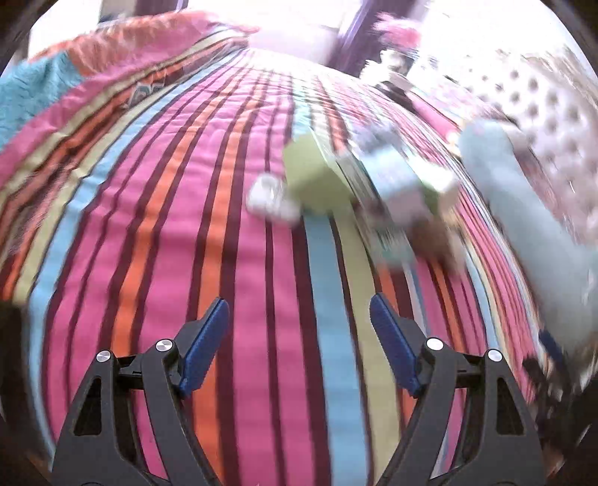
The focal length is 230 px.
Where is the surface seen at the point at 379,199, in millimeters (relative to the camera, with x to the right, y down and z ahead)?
(90, -48, 244)

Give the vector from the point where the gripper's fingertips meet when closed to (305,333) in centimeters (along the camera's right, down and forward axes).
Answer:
(0.5, 3.6, 3.9)

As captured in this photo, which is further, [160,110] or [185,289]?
[160,110]

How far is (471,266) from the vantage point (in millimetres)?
306

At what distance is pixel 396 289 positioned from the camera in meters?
0.225

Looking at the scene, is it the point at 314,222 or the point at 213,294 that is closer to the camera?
the point at 213,294

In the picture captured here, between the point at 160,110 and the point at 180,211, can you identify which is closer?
the point at 180,211

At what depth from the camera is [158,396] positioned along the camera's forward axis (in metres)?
0.045

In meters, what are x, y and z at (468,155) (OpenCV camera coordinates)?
(0.649, -0.335, 0.655)

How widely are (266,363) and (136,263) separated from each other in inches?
5.10

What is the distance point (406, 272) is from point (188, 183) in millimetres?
262

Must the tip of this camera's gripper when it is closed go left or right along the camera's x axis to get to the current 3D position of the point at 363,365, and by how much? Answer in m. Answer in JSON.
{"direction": "right", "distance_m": 0.054}

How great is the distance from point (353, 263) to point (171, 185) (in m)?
0.205

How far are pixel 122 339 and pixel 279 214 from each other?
0.595ft

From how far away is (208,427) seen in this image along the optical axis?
10.5 centimetres

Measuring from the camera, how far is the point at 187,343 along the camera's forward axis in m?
0.072

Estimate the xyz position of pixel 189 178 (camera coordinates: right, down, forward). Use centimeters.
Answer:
(-11.9, -7.0, 22.3)

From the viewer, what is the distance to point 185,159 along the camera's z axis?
23.7 centimetres

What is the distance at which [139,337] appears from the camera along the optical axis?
0.123m

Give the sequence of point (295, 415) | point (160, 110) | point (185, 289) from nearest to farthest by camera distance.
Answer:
point (295, 415) → point (185, 289) → point (160, 110)

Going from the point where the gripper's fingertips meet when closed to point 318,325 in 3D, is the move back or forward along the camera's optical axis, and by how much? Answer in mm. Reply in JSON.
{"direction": "forward", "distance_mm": 46}

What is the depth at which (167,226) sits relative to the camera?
0.181 meters

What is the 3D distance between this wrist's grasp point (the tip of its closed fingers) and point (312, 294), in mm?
63

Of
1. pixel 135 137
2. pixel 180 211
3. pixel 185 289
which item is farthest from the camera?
pixel 135 137

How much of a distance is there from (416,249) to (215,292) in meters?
0.242

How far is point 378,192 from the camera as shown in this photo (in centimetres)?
21.8

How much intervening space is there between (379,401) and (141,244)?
24.0 cm
